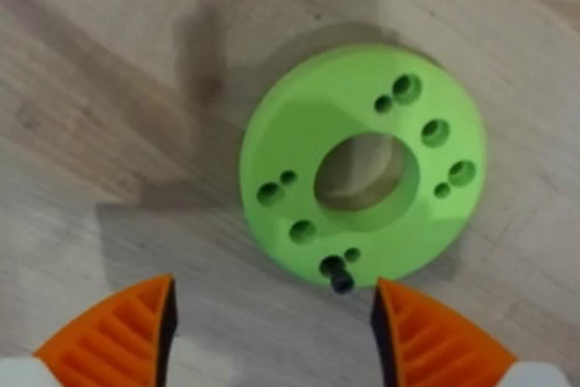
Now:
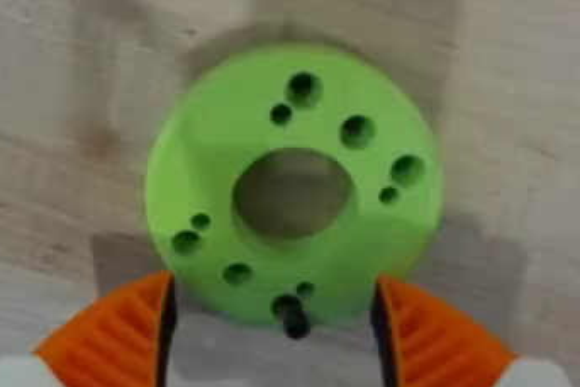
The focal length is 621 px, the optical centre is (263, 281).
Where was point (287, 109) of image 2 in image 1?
[389, 101]
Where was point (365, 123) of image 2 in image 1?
[440, 126]
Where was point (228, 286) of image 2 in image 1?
[290, 239]
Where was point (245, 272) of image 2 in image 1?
[308, 230]
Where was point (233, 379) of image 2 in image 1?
[252, 325]
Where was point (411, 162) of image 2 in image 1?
[464, 167]
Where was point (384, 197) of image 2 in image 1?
[437, 191]
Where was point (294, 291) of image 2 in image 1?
[343, 254]
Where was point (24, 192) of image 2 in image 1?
[125, 118]
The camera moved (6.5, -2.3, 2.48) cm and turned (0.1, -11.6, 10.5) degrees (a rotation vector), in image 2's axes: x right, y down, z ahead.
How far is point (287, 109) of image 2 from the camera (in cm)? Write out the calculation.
Match in image 1: (389, 101)
Lens distortion: small
Corrected for the turn = (389, 101) rotated by (-0.1, 11.6, -10.5) degrees = (488, 59)
Parallax in x = 488 - 287 = 201 px
Pixels from centre = 488 - 263 = 225 px
Depth = (focal length × move right - pixels from centre × move ahead) / parallax = (621 × 6.5 - 225 × 2.48) / 201 = (4036.5 - 558) / 201 = 3478.5 / 201 = 17.3 cm
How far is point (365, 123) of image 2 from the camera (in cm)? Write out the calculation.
Match in image 1: (440, 126)
Lens distortion: small
Corrected for the turn = (440, 126) rotated by (-0.1, 11.6, -10.5) degrees = (550, 71)
Parallax in x = 550 - 365 = 185 px
Pixels from centre = 550 - 263 = 287 px
Depth = (focal length × move right - pixels from centre × move ahead) / parallax = (621 × 6.5 - 287 × 2.48) / 185 = (4036.5 - 711.76) / 185 = 3324.74 / 185 = 18.0 cm
